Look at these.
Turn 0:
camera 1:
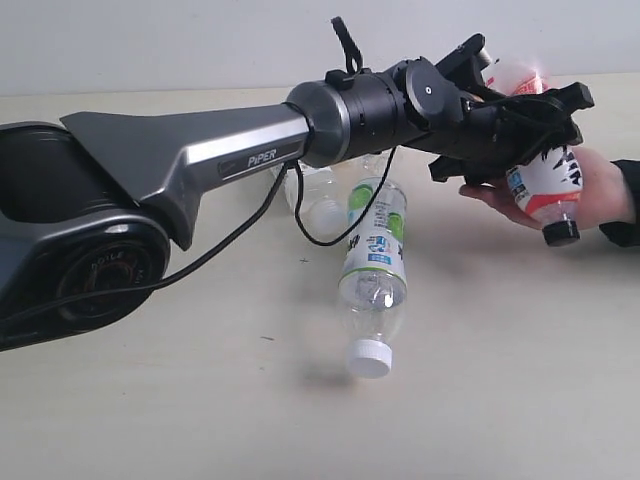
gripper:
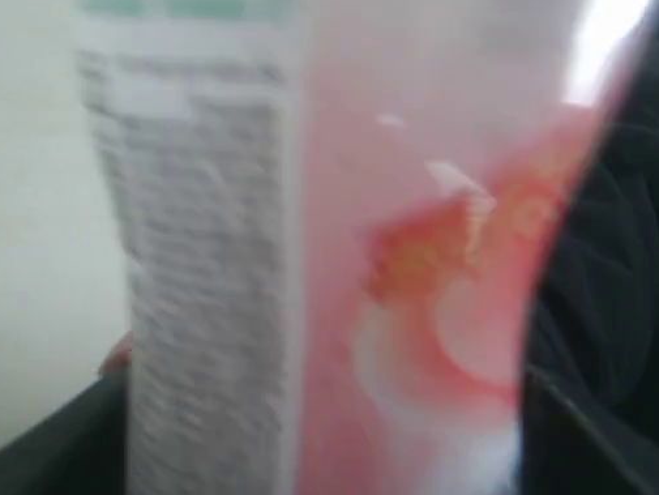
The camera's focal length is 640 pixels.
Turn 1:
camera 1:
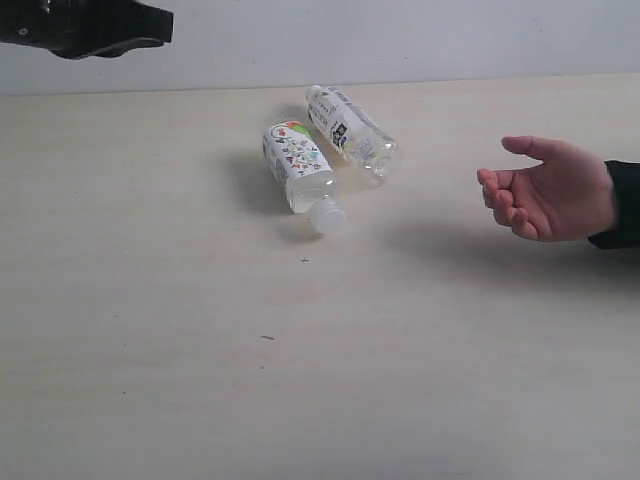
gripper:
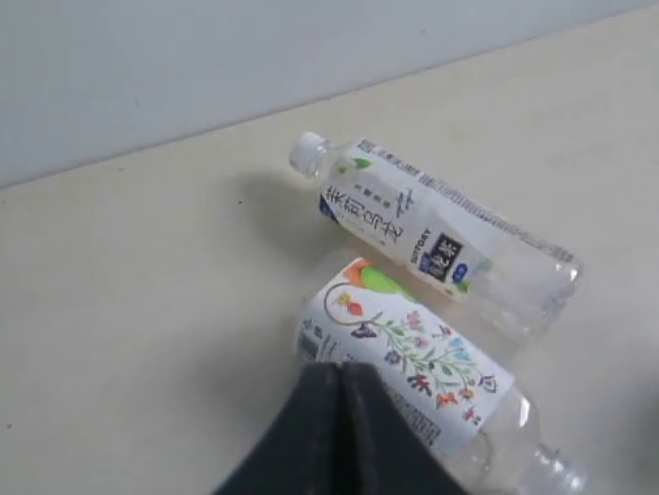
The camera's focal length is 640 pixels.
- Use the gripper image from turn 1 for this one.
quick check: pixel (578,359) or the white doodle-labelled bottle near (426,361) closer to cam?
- The white doodle-labelled bottle near (426,361)
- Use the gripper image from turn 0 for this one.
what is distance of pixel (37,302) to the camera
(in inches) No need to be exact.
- 8 inches
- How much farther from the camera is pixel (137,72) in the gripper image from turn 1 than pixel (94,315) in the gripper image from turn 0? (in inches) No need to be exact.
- 9 inches
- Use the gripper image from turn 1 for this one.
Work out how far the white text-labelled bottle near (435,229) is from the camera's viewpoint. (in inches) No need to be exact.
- 16 inches
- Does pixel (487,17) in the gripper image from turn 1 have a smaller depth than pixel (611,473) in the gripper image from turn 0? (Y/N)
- N
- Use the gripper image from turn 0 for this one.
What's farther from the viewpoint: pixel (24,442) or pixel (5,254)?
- Pixel (5,254)
